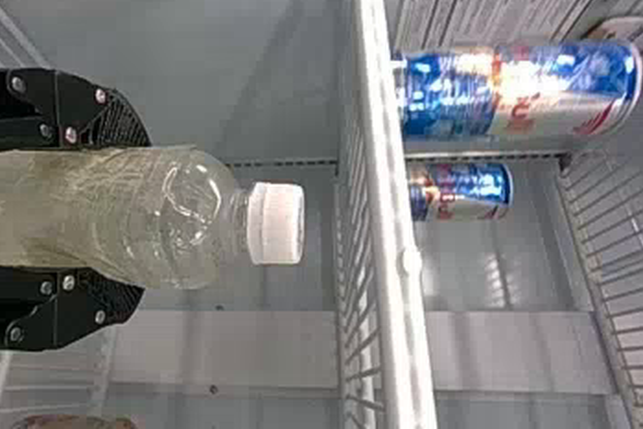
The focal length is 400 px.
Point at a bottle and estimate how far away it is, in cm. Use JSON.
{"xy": [144, 214], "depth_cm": 13.5}
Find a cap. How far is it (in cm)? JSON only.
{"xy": [275, 210], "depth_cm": 14.0}
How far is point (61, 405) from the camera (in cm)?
43.6
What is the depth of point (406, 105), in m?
0.22
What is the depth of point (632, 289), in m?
0.41
